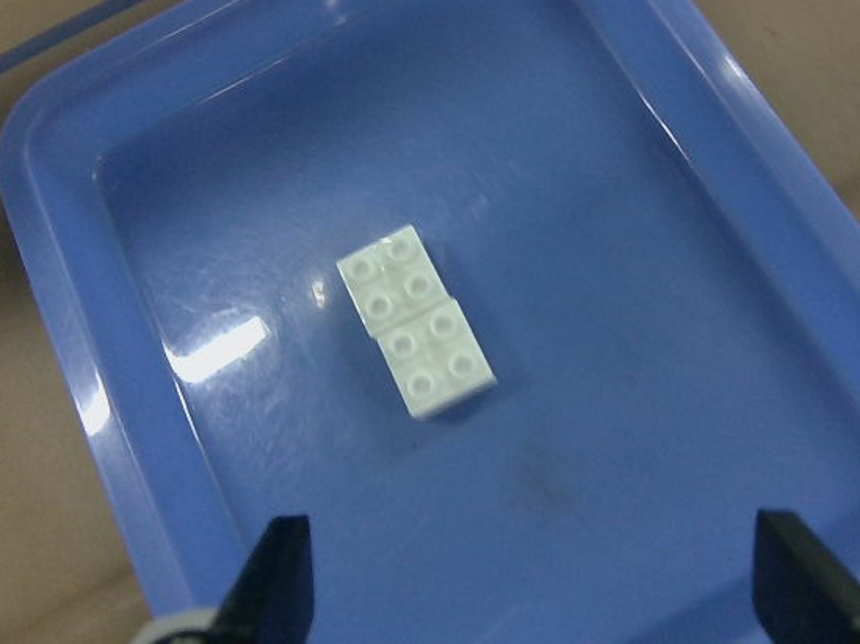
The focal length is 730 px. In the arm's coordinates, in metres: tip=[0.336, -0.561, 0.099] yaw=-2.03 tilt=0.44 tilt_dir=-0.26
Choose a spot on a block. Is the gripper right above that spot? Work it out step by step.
Block: at (437, 365)
Spot straight below the gripper: (538, 523)
Offset right in the image ≈ -0.033 m
Offset up in the image ≈ 0.053 m
Image right, in the arm's axes = (cos(yaw), sin(yaw)) = (cos(-2.03), sin(-2.03)) = (-0.443, -0.896)
Image up, in the arm's axes = (-sin(yaw), cos(yaw)) = (0.896, -0.443)
Move = offset right × image right + offset up × image up = -0.033 × (-0.443, -0.896) + 0.053 × (0.896, -0.443) = (0.062, 0.006) m
Goal = tip + move = (0.336, -0.561) + (0.062, 0.006) = (0.398, -0.555) m
Distance to move = √(0.062² + 0.006²) = 0.062 m
Lined up (within 0.02 m)? 0.062 ≥ 0.02, so no
